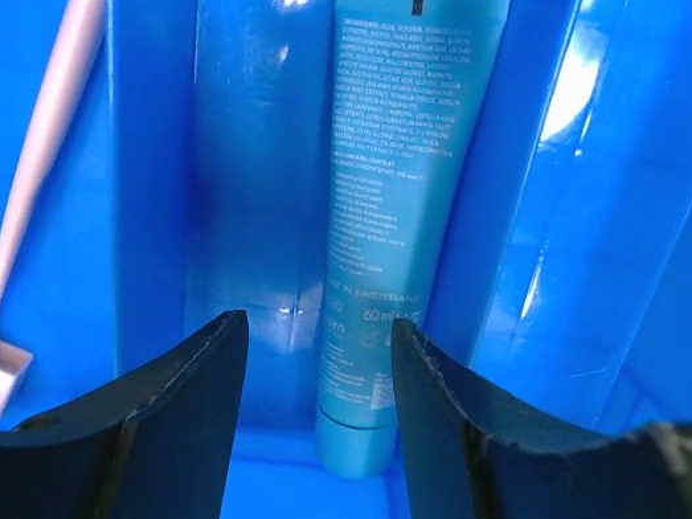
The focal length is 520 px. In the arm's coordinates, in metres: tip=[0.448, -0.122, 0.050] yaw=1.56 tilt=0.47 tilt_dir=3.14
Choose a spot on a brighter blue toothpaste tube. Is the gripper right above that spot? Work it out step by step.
Brighter blue toothpaste tube: at (414, 48)
Where the gripper would land: (318, 313)
Error right in the image ≈ 0.025 m
Error up in the image ≈ 0.074 m
Image right, in the arm's axes = (cos(yaw), sin(yaw)) = (cos(1.56), sin(1.56)) = (0.011, 1.000)
Image up, in the arm's axes = (-sin(yaw), cos(yaw)) = (-1.000, 0.011)
Move = error right × image right + error up × image up = 0.025 × (0.011, 1.000) + 0.074 × (-1.000, 0.011) = (-0.074, 0.026) m
Goal = tip + move = (0.448, -0.122) + (-0.074, 0.026) = (0.374, -0.096) m
Distance to move = √((-0.074)² + 0.026²) = 0.078 m
Lined up (within 0.02 m)? 0.078 ≥ 0.02, so no
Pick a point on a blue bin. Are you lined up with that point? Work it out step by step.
Blue bin: at (597, 289)
Where the gripper would land: (318, 313)
Error right in the image ≈ 0.096 m
Error up in the image ≈ -0.003 m
Image right, in the arm's axes = (cos(yaw), sin(yaw)) = (cos(1.56), sin(1.56)) = (0.011, 1.000)
Image up, in the arm's axes = (-sin(yaw), cos(yaw)) = (-1.000, 0.011)
Move = error right × image right + error up × image up = 0.096 × (0.011, 1.000) + (-0.003) × (-1.000, 0.011) = (0.004, 0.096) m
Goal = tip + move = (0.448, -0.122) + (0.004, 0.096) = (0.452, -0.026) m
Distance to move = √(0.004² + 0.096²) = 0.096 m
Lined up (within 0.02 m)? 0.096 ≥ 0.02, so no
